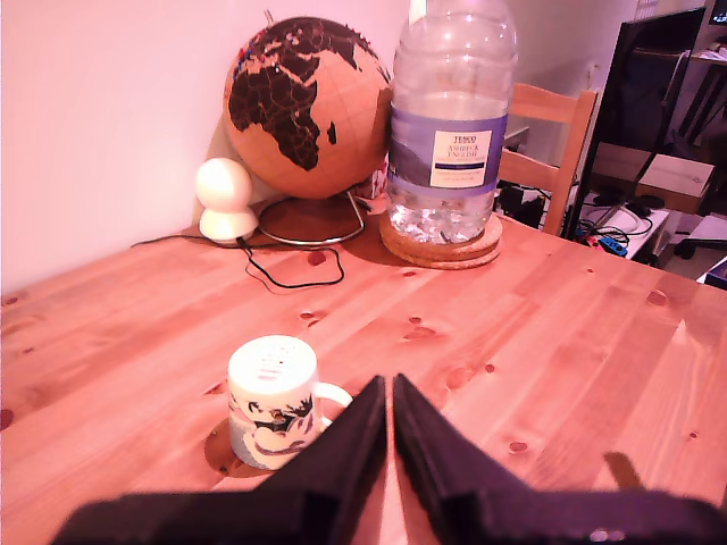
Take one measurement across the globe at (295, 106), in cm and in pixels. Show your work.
True span ≈ 22.3 cm
Opposite edges: (224, 101), (389, 114)
Span in the image = √((389 - 224)² + (114 - 101)²) = 166 px
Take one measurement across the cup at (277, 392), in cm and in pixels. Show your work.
True span ≈ 9.0 cm
Opposite edges: (231, 430), (316, 362)
Span in the image = √((316 - 231)² + (430 - 362)²) = 109 px
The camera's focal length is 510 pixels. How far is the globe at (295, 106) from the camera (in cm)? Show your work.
Depth = focal length · true span / span in the image = 510 · 22.3 / 166 = 68.5 cm
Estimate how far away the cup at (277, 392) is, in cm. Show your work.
Depth = focal length · true span / span in the image = 510 · 9.0 / 109 = 42.1 cm
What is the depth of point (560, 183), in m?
1.016
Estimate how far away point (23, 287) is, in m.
0.640
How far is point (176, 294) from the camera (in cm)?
64.1
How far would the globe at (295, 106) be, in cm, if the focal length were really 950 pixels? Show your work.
Depth = focal length · true span / span in the image = 950 · 22.3 / 166 = 127.6 cm
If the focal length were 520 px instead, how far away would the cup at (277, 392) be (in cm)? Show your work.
Depth = focal length · true span / span in the image = 520 · 9.0 / 109 = 42.9 cm
